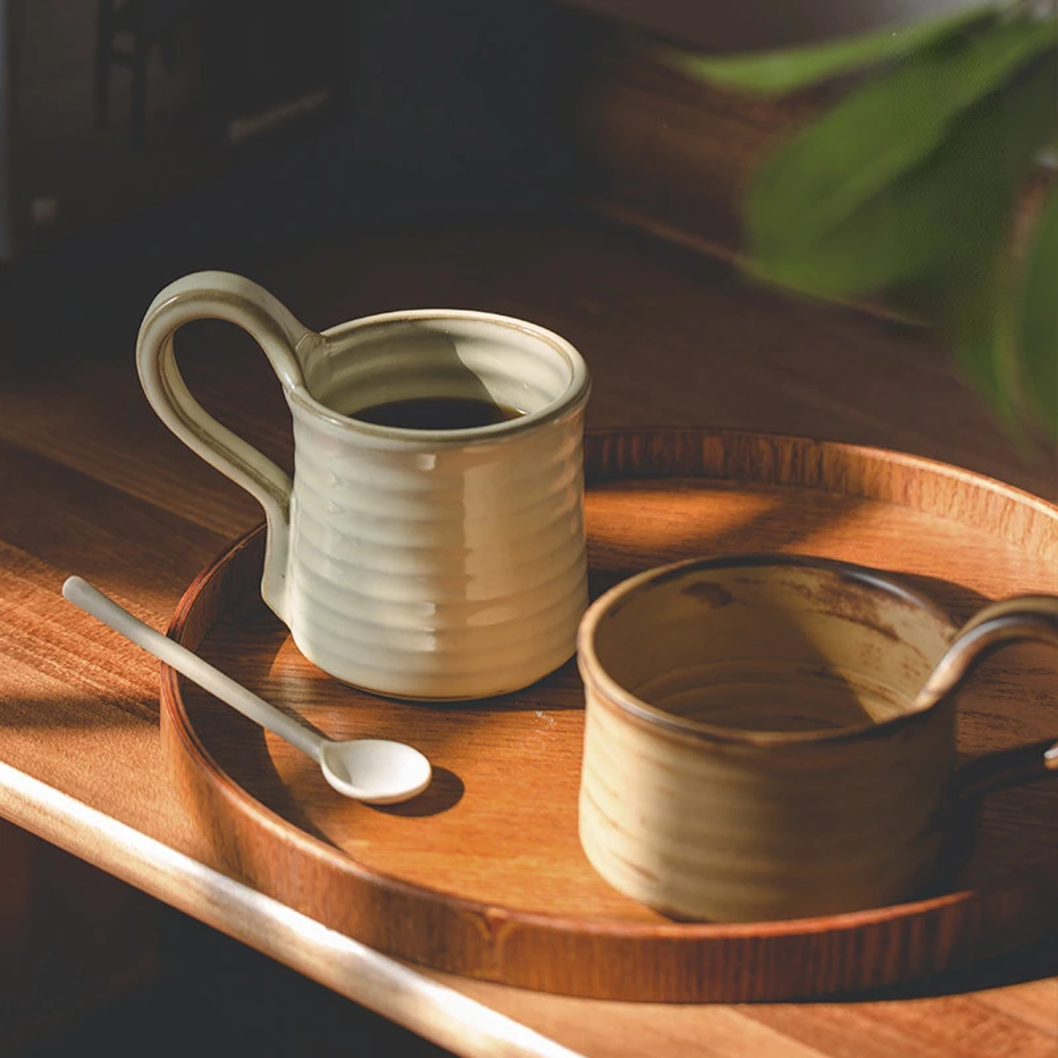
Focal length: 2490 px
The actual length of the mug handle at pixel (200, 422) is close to 10.1 centimetres.
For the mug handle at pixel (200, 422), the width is 4.2 centimetres.
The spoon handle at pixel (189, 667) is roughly 0.6 centimetres across.
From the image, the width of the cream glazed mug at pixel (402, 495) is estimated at 10.9 centimetres.
